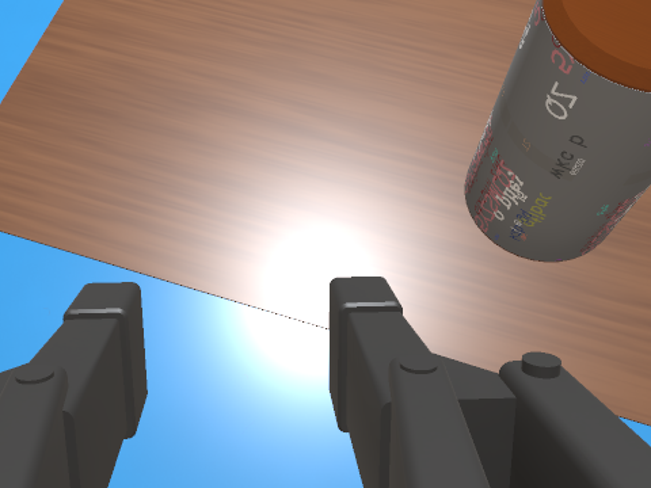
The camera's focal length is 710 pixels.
Operator: What's the hand-relative offset to the can near (x=585, y=122)? (in mm) Answer in JSON. Positive means right and up and forward.
Robot: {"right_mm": 109, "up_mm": 29, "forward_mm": 105}
Operator: With a tolerance of 32mm, is the gripper pointed at the point at (x=385, y=79)? Answer in JSON.
Robot: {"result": false}
Operator: If we only count the gripper's forward direction, how far is the point at (x=385, y=79) from the fingertips? (in mm) Answer in JSON.
Robot: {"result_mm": 246}
